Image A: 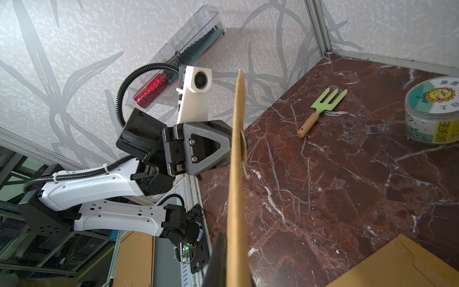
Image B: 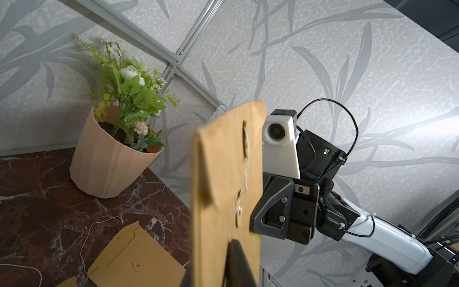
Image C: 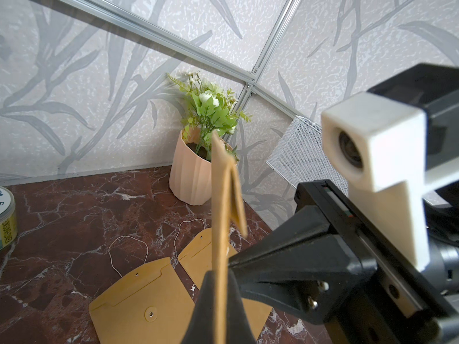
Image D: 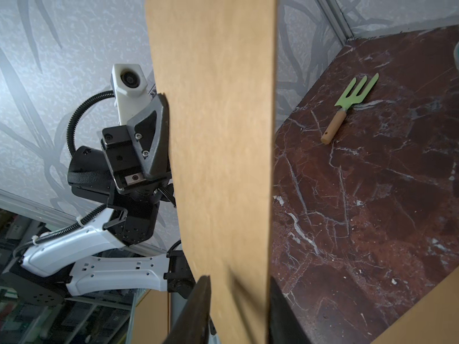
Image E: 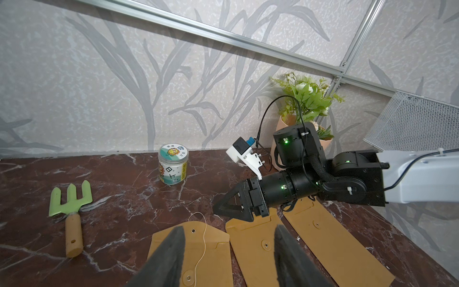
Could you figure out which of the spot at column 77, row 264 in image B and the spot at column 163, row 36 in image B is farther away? spot at column 163, row 36 in image B
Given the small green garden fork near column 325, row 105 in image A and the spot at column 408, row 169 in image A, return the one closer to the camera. spot at column 408, row 169 in image A
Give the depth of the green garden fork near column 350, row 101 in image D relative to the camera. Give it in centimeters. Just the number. 46
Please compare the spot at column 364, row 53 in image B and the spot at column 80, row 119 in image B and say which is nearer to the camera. spot at column 80, row 119 in image B
